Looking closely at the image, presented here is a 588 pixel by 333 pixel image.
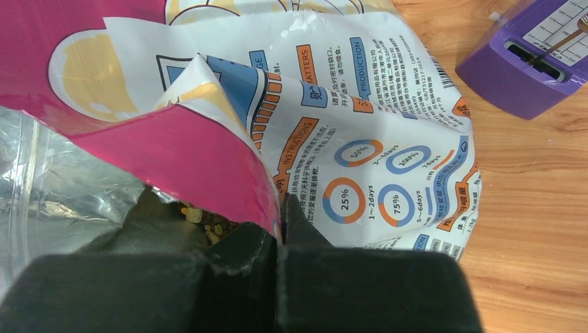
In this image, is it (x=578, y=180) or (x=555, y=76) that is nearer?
(x=555, y=76)

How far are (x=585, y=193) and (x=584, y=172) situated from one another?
0.068 ft

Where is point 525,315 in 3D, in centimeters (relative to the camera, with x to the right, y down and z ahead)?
(24.0, 15.4, 30.2)

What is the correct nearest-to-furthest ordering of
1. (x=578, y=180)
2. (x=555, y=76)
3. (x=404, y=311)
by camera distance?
1. (x=404, y=311)
2. (x=555, y=76)
3. (x=578, y=180)

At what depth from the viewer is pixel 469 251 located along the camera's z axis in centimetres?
31.6

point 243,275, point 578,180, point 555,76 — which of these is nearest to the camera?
point 243,275

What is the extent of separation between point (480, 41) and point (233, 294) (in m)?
0.361

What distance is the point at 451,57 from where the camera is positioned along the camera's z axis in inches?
12.86

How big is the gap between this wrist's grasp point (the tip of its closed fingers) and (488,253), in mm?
280

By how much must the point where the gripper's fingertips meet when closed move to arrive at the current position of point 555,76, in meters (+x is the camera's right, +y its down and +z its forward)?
(0.228, -0.092, 0.099)

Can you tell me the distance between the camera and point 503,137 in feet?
1.025

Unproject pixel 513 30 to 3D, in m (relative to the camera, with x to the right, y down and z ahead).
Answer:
(0.188, -0.113, 0.249)

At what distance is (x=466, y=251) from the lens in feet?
1.037

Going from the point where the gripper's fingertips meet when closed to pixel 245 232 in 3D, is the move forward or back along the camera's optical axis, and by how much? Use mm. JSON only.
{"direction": "back", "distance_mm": 54}

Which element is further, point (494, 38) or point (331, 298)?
point (494, 38)

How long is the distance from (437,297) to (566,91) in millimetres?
313

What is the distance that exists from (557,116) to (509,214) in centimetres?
11.0

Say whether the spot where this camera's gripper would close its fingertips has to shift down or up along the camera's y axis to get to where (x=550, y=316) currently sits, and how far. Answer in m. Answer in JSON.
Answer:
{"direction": "down", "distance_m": 0.134}

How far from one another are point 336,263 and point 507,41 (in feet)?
1.027

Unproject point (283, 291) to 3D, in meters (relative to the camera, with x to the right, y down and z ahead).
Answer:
(-0.001, 0.013, 0.031)

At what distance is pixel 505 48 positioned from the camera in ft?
0.851

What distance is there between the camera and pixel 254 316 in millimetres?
63

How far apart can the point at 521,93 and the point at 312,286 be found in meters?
0.332

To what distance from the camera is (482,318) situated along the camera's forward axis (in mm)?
311

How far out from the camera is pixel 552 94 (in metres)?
0.254

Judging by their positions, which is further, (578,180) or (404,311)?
(578,180)

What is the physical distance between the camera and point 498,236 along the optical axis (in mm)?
310
